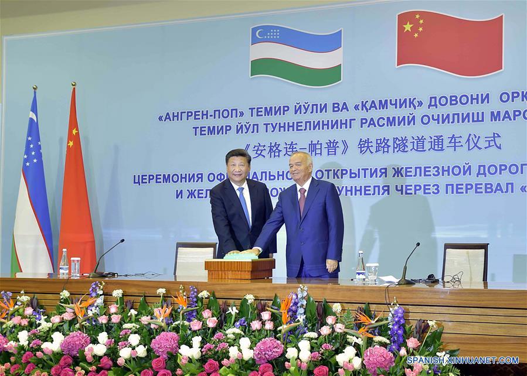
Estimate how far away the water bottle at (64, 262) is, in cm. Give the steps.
Opposite edges: (64, 248), (64, 277)
Physical span: about 18.4 cm
Apparent span = 277 - 248 = 29 px
Focal length: about 630 px
Distance from the camera = focal length * physical span / apparent span = 630 * 18.4 / 29 = 399.7 cm
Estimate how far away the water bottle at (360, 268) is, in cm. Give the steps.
Opposite edges: (360, 250), (360, 282)
Physical span: about 18.1 cm
Apparent span = 282 - 250 = 32 px
Distance from the camera = focal length * physical span / apparent span = 630 * 18.1 / 32 = 356.3 cm
